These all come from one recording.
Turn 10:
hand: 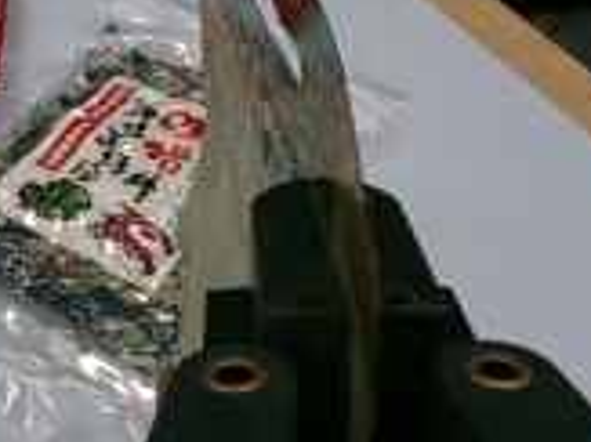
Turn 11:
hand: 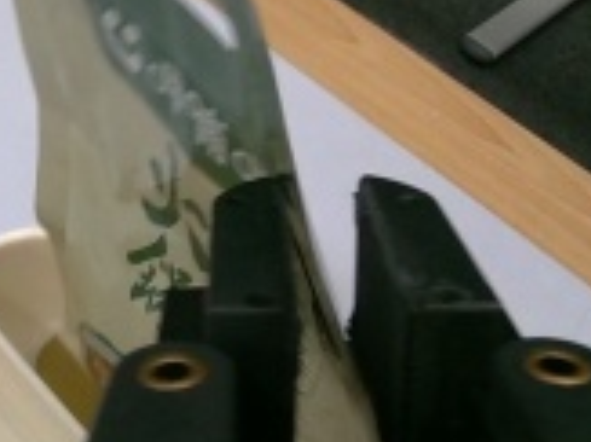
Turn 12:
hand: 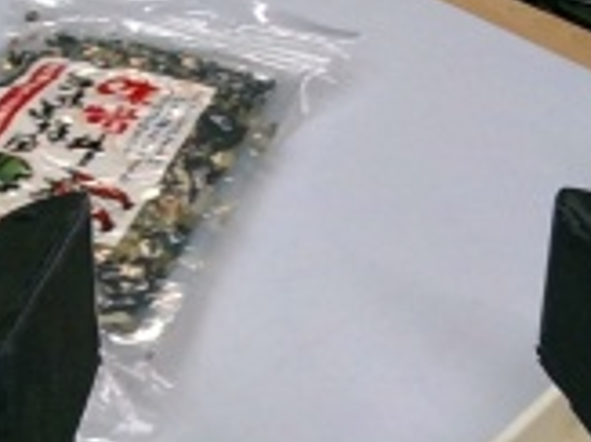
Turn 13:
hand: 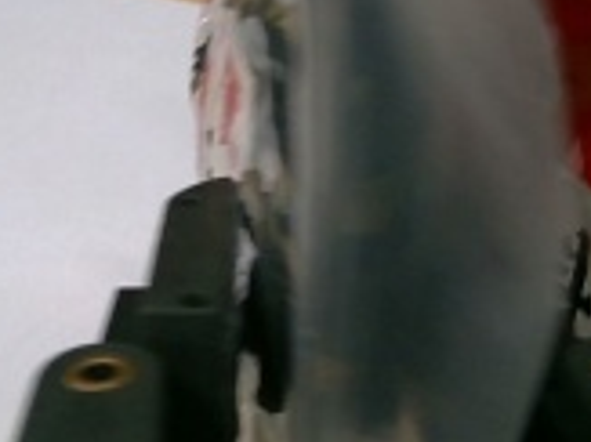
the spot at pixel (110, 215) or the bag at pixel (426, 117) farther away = spot at pixel (110, 215)
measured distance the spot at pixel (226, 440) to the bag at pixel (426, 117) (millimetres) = 38
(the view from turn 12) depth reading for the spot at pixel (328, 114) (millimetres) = 408
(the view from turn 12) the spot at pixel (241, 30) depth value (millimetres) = 428
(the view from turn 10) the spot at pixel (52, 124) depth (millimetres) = 413
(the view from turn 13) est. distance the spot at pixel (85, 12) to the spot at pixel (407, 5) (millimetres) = 500
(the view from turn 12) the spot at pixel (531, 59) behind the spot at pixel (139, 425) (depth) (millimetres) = 187
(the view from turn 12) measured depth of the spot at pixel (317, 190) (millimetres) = 365
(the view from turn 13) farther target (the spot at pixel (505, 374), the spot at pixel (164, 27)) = spot at pixel (164, 27)
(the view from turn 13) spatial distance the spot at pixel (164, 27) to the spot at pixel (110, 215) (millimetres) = 179
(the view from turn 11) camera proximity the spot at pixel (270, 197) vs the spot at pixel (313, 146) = spot at pixel (270, 197)
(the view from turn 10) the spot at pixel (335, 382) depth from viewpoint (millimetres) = 80
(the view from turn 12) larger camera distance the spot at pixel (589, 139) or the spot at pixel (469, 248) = spot at pixel (589, 139)
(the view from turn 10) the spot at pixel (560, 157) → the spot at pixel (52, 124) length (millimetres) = 293
